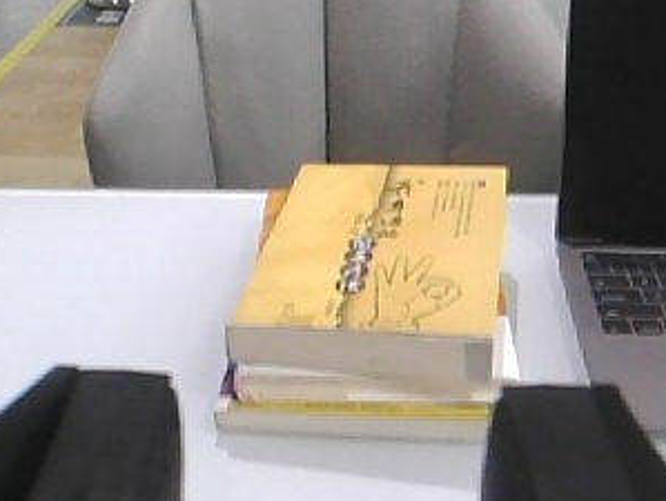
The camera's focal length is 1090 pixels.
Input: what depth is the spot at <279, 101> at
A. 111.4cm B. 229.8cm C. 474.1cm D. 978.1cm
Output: A
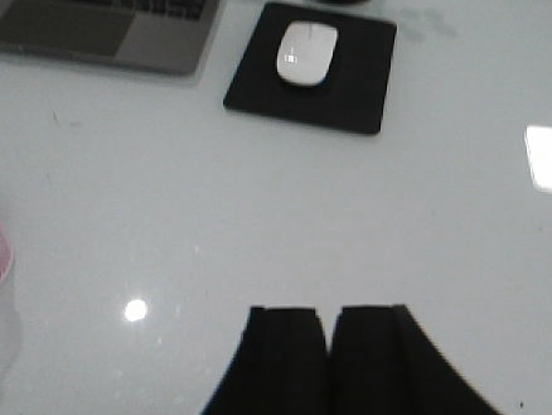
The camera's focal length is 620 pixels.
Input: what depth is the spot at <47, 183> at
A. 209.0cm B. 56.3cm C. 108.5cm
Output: B
